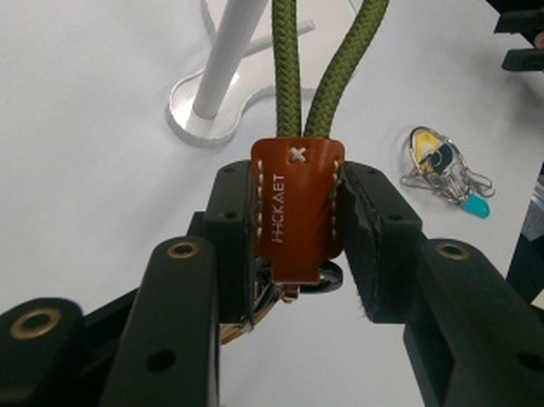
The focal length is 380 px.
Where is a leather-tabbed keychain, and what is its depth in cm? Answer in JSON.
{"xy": [295, 161], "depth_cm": 9.4}
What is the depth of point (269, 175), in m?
0.095
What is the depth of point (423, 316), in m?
0.073
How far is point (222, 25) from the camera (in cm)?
21.6
